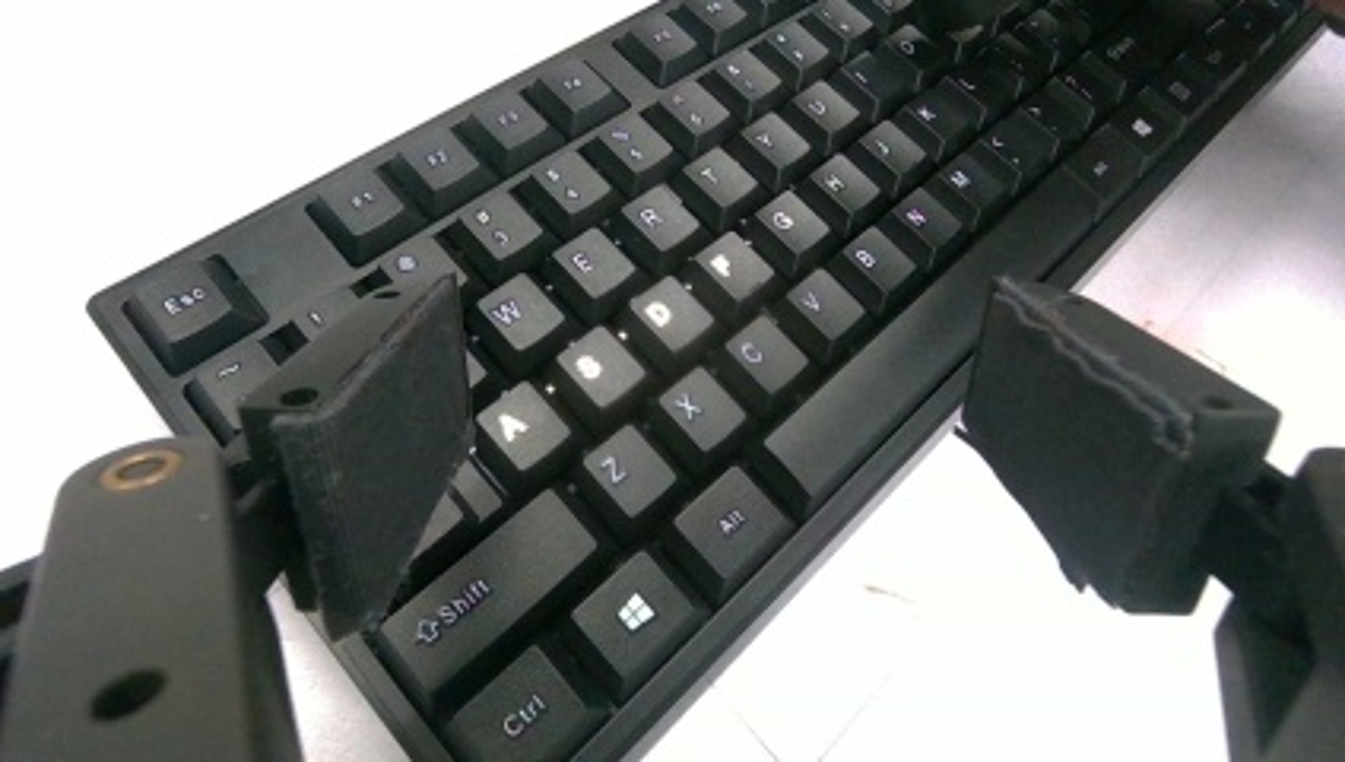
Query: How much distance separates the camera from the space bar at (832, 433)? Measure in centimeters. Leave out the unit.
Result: 13.8
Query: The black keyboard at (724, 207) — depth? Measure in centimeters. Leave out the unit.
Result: 15.3
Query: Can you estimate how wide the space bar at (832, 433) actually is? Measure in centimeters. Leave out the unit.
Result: 1.6
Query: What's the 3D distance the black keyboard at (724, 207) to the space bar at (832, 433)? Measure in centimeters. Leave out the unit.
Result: 5.5
